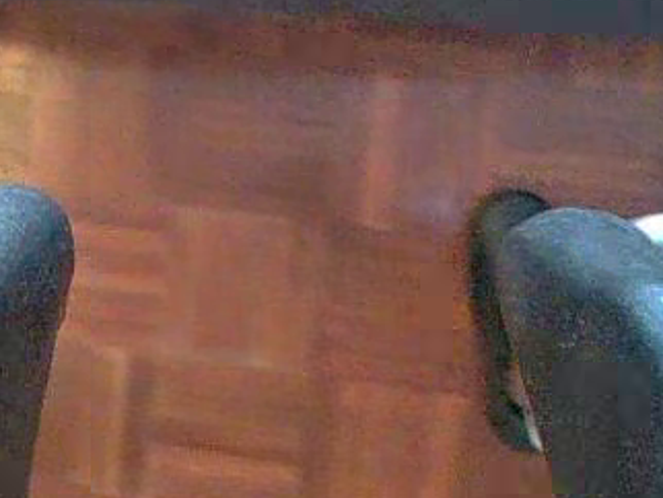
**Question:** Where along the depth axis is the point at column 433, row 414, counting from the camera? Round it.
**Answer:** 71 centimeters

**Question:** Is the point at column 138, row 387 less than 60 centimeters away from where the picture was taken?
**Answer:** nope

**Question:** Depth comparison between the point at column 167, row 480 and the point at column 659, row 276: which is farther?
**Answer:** the point at column 167, row 480

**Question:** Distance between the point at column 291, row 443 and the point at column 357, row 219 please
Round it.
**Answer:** 20 centimeters

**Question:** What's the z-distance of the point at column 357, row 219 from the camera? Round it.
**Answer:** 69 centimeters

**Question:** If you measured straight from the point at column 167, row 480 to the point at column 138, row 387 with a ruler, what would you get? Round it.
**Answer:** 9 centimeters

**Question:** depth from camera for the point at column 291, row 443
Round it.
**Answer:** 72 centimeters

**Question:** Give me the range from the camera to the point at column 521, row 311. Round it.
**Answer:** 10 centimeters

